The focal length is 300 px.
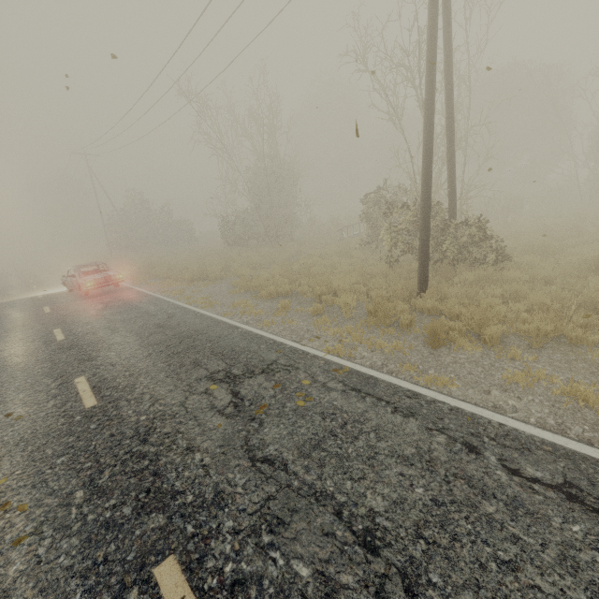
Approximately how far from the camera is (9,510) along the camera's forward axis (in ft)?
11.0

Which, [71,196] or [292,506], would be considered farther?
[71,196]

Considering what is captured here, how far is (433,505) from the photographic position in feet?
9.07

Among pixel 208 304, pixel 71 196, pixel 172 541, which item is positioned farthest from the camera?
pixel 71 196

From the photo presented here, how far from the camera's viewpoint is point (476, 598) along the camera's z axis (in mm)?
2100

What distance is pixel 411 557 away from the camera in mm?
2385

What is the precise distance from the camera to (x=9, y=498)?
3.50 metres

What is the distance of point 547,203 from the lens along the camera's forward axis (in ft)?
76.6

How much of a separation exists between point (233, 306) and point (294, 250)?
10788mm

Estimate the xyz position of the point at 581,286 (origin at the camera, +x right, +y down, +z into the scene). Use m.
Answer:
(6.81, -0.30, 7.23)

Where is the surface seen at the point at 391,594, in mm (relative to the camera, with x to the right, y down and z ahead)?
(670, 2147, 2178)

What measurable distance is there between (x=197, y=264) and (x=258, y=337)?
42.7ft

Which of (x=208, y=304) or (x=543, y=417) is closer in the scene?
(x=543, y=417)

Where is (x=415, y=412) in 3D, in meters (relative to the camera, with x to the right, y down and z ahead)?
(1.55, 1.51, 4.02)

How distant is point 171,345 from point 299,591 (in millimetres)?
5932

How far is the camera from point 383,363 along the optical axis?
5.58 metres

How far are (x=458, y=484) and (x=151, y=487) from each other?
10.7 ft

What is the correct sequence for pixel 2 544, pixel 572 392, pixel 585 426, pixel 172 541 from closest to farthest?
pixel 172 541 < pixel 2 544 < pixel 585 426 < pixel 572 392

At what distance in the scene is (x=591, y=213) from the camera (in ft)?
53.3

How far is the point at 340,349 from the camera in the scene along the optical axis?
601 cm

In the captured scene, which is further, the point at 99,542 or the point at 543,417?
the point at 543,417

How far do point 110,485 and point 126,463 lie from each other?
0.98 ft
